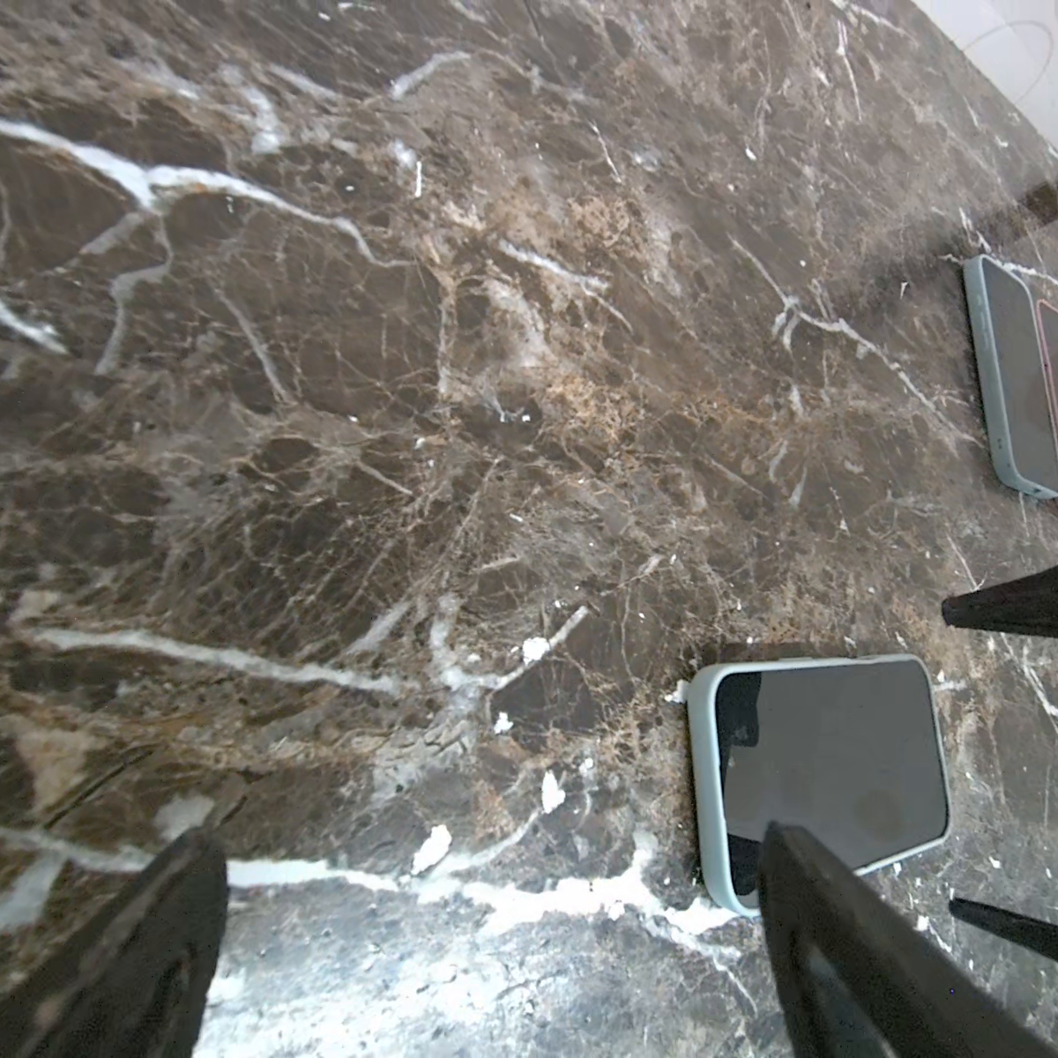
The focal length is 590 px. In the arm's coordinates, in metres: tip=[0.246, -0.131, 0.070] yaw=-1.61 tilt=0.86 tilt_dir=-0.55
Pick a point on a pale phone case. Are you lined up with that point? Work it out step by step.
Pale phone case: at (704, 778)
Spot straight below the gripper: (360, 809)
Gap right in the picture: about 0.116 m
Gap up in the picture: about 0.001 m
Picture right, in the arm's axes = (cos(yaw), sin(yaw)) = (cos(-1.61), sin(-1.61)) = (-0.039, -0.999)
Picture up, in the arm's axes = (-sin(yaw), cos(yaw)) = (0.999, -0.039)
Move = gap right * picture right + gap up * picture up = 0.116 * (-0.039, -0.999) + 0.001 * (0.999, -0.039) = (-0.004, -0.116) m
Goal = tip + move = (0.246, -0.131) + (-0.004, -0.116) = (0.242, -0.247) m
Length of the move = sqrt((-0.004)^2 + (-0.116)^2) = 0.116 m
Lined up (within 0.02 m)? 0.116 >= 0.02, so no
